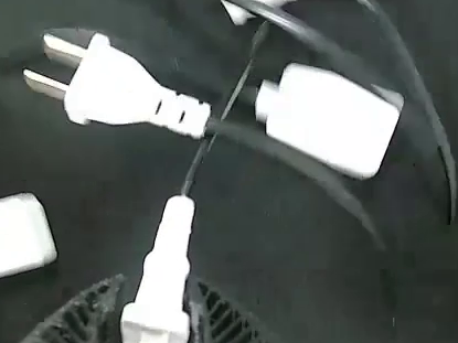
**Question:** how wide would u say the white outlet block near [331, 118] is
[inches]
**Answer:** 1.3 in wide.

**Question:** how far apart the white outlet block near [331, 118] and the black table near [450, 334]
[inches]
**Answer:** About 4.5 in apart.

